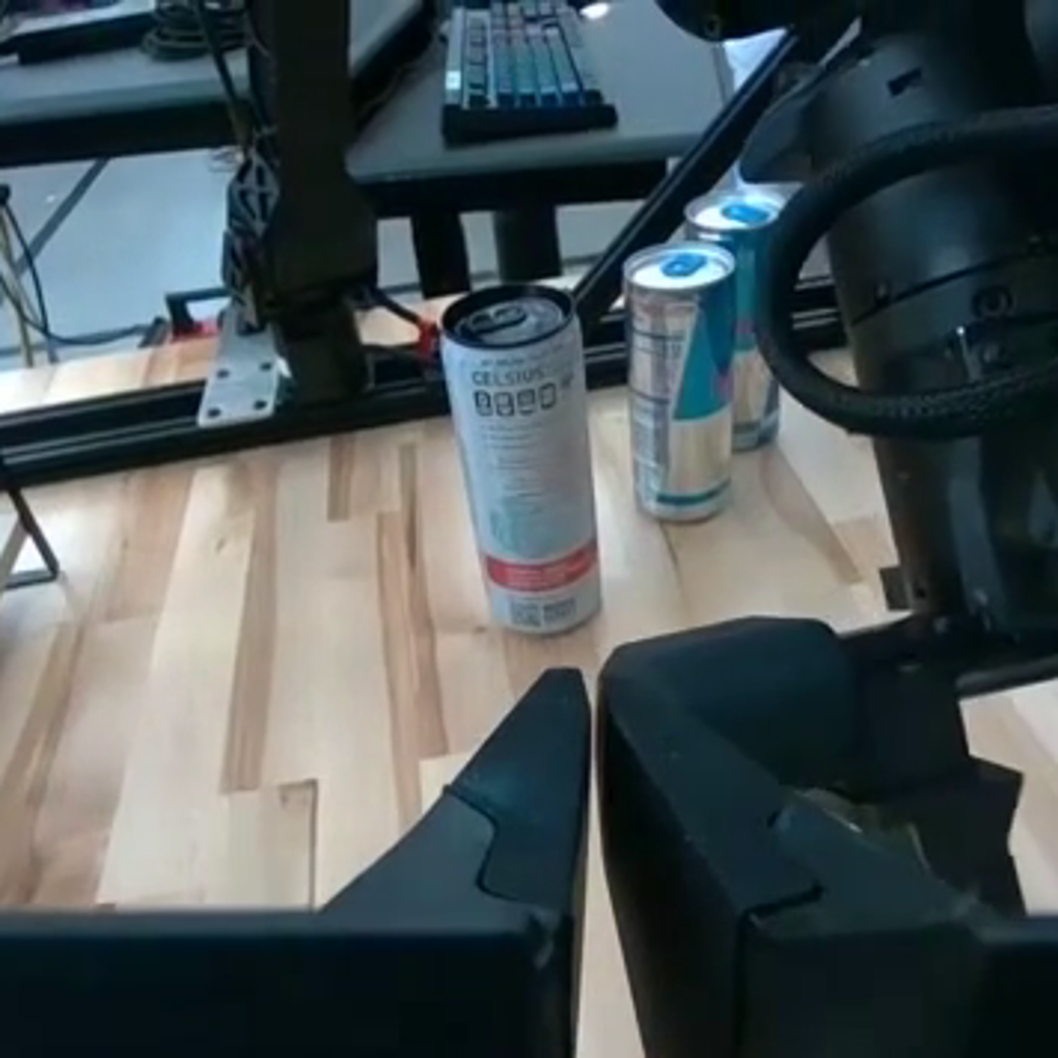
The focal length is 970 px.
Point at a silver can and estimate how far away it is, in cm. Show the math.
Pixel: (726, 218)
Edge pixels: (737, 191), (737, 450)
Size in pixels = 450 - 191 = 259 px
True size: about 14.0 cm
Depth = focal length * true size / size in pixels = 970 * 14.0 / 259 = 52.4 cm
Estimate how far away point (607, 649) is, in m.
0.450
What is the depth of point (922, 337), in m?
0.179
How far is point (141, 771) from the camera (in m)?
0.425
